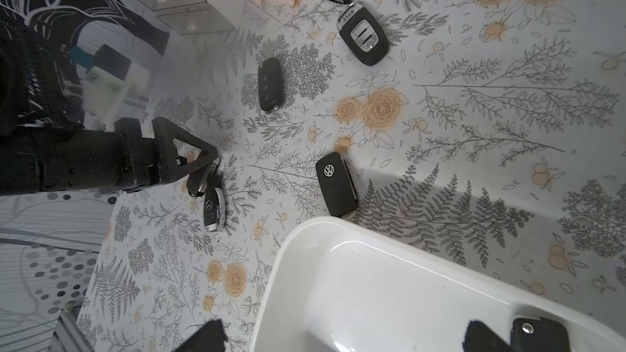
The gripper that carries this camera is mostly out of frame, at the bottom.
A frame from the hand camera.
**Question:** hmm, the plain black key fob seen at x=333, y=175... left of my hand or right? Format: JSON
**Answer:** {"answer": "left"}

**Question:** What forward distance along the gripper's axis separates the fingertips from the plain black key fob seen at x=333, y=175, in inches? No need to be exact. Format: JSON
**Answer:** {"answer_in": 7}

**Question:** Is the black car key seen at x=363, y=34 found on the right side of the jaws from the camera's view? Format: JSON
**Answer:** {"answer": true}

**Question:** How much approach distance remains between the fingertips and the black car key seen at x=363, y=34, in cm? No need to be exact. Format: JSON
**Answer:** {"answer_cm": 26}

